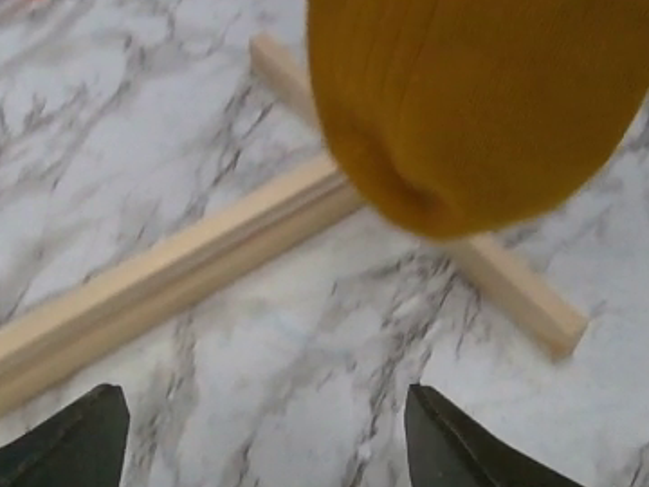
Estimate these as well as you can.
> Which is closest to the camera between the point at column 121, row 31 and the point at column 170, row 132?
the point at column 170, row 132
> Please report the distance between the lens and the point at column 285, row 9.
51.7 cm
> Estimate the camera's range to the point at column 264, row 9.
51.8 cm
